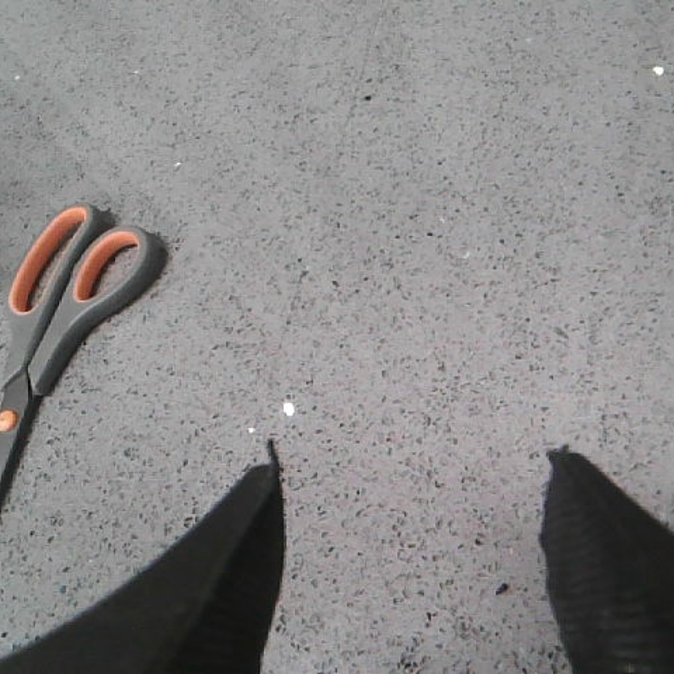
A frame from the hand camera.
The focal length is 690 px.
* **range to the scissors at (55, 316) (cm):** 34
* **fingertip-to-scissors at (55, 316) lateral offset (cm; use signs: + is left):** 17
